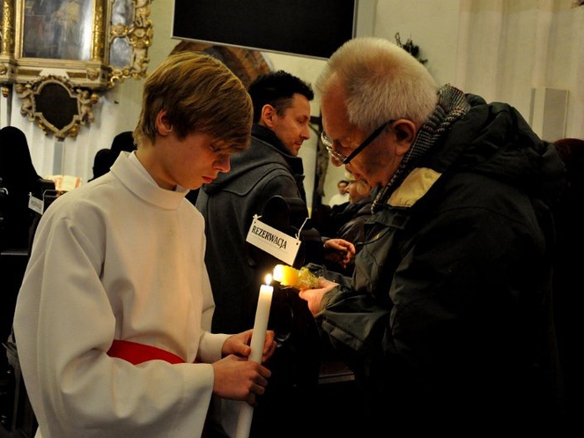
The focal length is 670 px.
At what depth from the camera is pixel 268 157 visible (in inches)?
106

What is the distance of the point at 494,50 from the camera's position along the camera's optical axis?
165 inches

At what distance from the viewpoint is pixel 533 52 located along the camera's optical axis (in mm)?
3969

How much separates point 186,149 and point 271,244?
0.29 metres

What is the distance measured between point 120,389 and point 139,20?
7.07 m

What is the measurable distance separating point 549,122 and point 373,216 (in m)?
2.63

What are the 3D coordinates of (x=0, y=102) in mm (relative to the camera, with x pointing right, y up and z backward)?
(-4001, 1596, -9281)

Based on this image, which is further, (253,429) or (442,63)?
(442,63)

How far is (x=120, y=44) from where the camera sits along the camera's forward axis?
7856 mm

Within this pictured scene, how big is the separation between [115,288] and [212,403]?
493 mm

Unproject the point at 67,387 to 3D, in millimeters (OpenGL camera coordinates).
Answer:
(-443, -332, -1331)

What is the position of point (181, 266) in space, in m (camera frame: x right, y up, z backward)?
(-0.27, -0.11, -1.62)

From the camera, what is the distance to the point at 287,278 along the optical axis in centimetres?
152

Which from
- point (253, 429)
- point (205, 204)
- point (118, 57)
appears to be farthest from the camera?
point (118, 57)

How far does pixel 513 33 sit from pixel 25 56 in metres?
6.09

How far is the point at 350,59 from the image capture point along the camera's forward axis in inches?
61.3

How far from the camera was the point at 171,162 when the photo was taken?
155cm

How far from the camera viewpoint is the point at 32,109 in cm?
806

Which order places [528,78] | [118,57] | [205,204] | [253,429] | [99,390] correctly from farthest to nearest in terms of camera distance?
1. [118,57]
2. [528,78]
3. [205,204]
4. [253,429]
5. [99,390]

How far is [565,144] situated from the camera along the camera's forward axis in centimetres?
183

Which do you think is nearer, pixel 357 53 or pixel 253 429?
pixel 357 53

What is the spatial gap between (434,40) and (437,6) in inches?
9.0
